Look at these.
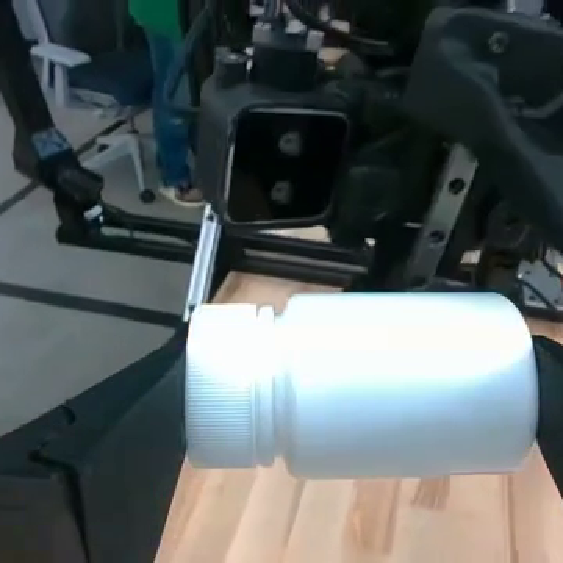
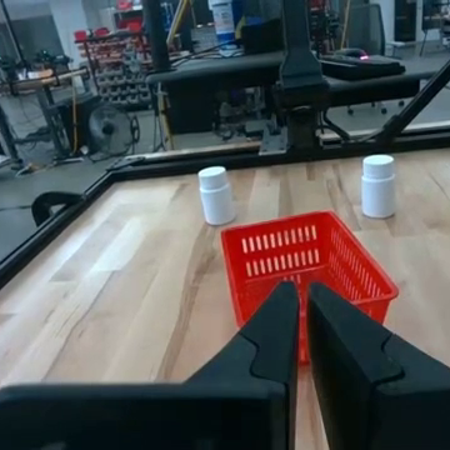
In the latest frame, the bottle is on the right.
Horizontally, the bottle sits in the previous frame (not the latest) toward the right.
